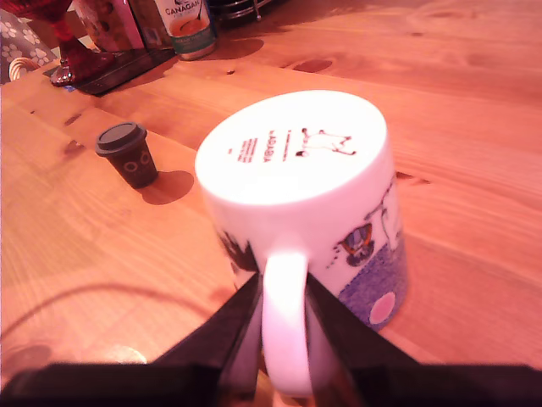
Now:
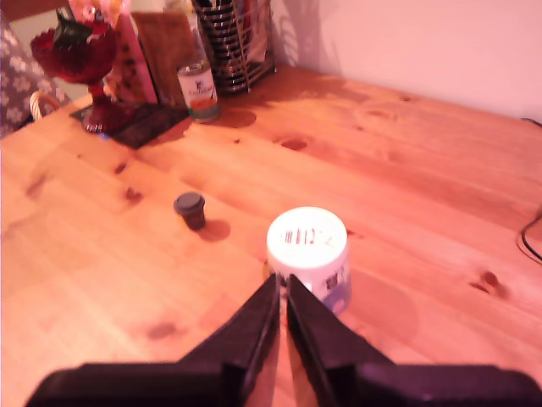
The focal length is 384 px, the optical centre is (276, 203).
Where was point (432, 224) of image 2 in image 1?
out of view
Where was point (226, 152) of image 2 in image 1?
[213, 86]
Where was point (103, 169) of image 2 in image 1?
[53, 122]
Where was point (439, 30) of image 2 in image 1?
out of view
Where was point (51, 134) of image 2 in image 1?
[15, 93]
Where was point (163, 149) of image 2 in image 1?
[132, 93]
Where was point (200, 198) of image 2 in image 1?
[132, 131]
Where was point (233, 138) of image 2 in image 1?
[226, 70]
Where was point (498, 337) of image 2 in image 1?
out of view
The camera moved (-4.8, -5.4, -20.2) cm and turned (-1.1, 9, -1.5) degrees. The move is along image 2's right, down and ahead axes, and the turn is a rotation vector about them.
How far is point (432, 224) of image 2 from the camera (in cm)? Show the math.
In image 1: out of view, so can't triangulate
Depth by eye ≈ 43.9 cm
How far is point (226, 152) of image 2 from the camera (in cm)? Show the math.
In image 1: (213, 86)
Lens distortion: small
With the camera's turn undone = (213, 86) rotated by (1.1, -9, 1.5) degrees = (152, 71)
Shift in y = 71 − 152 = -81 px
Pixels from centre = 71 − 203 = -132 px
Depth = (focal length × move down − pixels from centre × move ahead) ÷ shift = (384 × (-5.4) − (-132) × (-20.2)) ÷ (-81) = (-2073.6 − 2666.4) ÷ (-81) = -4740 ÷ (-81) = 58.5 cm
